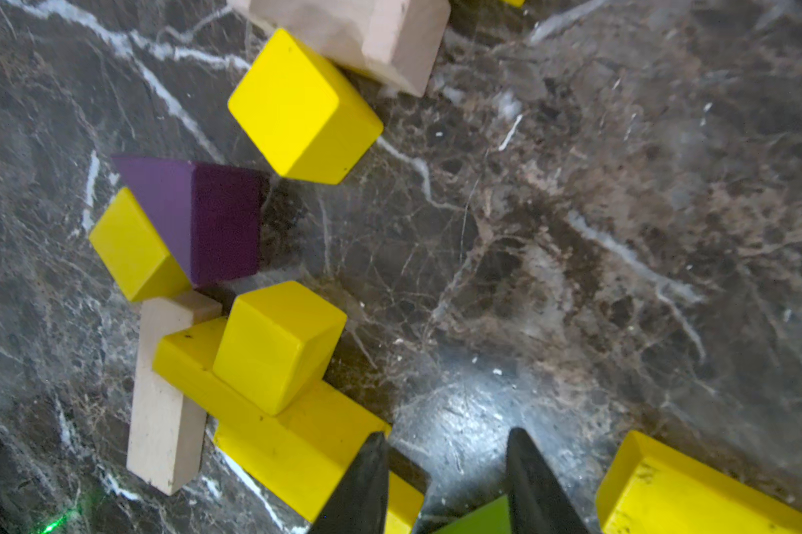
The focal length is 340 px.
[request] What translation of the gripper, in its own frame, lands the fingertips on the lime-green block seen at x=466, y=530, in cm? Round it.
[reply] Right by 1 centimetre; down by 5 centimetres; forward by 1 centimetre.
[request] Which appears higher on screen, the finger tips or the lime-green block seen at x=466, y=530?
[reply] In the image, the finger tips appear higher than the lime-green block seen at x=466, y=530.
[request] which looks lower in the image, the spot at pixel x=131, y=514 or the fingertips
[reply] The spot at pixel x=131, y=514 is lower in the image.
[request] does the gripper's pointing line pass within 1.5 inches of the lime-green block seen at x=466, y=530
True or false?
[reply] False.
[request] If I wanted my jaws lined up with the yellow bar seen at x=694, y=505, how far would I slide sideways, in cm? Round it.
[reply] Right by 7 centimetres.
